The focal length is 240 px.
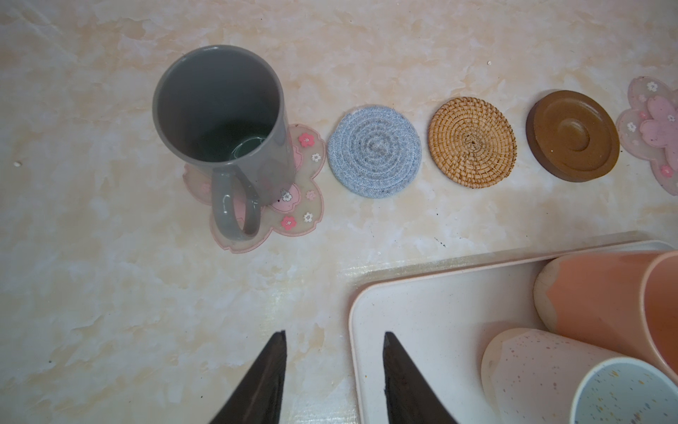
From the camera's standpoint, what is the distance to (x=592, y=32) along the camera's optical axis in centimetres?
33.5

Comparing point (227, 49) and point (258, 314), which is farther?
point (258, 314)

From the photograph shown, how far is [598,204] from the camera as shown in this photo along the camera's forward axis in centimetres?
28.2

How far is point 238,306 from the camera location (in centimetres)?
23.3

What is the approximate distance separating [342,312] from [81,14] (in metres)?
0.45

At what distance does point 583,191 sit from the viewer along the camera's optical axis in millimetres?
284

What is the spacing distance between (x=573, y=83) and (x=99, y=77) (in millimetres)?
592

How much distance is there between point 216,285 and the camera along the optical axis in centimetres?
23.6

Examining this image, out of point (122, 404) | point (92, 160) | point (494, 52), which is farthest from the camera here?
point (494, 52)

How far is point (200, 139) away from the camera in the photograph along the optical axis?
197mm

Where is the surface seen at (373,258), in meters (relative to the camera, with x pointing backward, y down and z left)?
(-0.252, 0.050, -0.040)

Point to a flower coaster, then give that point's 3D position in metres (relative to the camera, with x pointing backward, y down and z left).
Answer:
(293, 205), at (-0.257, -0.003, 0.045)

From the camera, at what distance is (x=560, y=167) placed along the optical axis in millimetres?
277

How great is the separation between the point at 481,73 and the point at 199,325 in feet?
1.40

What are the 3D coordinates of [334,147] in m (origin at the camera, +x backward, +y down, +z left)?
(-0.269, -0.065, 0.001)

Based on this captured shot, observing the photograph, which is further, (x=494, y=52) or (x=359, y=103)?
(x=494, y=52)

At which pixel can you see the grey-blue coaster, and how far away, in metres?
(374, 150), 0.271 metres

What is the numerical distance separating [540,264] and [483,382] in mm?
134

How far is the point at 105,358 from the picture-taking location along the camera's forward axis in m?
0.22
